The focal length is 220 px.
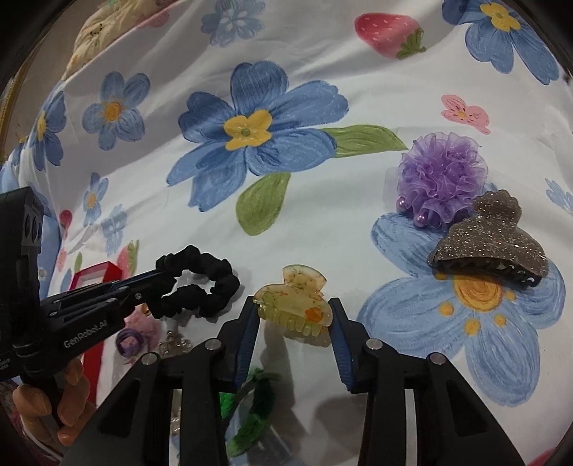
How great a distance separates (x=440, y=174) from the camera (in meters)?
0.125

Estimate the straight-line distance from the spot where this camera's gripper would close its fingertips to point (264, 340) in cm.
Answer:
3.2

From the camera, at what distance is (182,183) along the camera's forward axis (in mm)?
277

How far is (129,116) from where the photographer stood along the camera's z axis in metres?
0.272

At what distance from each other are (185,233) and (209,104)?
231 mm

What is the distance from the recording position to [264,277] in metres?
0.163

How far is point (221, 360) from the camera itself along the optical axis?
0.235ft

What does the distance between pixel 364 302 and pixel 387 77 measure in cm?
31.3

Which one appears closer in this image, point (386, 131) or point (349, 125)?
point (386, 131)

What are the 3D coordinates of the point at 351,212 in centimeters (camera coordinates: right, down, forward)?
(4.8, -2.7, 17.0)

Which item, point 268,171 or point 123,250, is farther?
point 123,250

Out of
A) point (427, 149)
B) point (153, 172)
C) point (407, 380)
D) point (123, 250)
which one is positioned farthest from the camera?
point (153, 172)

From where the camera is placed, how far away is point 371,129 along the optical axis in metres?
0.212

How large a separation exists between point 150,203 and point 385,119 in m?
0.350

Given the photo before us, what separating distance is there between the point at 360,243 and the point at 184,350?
16.0cm

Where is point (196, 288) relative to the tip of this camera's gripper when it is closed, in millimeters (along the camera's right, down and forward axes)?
(-72, -4, 22)

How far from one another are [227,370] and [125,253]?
312 mm

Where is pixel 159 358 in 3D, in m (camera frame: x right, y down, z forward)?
(-0.050, 0.043, 0.064)

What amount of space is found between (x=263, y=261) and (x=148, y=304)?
10.3 centimetres

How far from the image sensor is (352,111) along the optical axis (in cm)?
23.8

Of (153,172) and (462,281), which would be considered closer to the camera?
(462,281)

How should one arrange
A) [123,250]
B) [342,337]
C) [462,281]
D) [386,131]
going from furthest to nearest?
1. [123,250]
2. [386,131]
3. [462,281]
4. [342,337]

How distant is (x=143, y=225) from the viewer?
10.73 inches

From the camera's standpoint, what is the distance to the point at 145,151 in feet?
1.071

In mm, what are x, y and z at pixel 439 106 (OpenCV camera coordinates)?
(200, -187, 201)

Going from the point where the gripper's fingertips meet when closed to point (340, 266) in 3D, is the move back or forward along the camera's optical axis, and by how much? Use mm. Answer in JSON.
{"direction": "forward", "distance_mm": 20}

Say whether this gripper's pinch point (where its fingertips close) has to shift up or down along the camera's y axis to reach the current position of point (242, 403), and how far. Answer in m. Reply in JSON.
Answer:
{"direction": "down", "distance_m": 0.065}
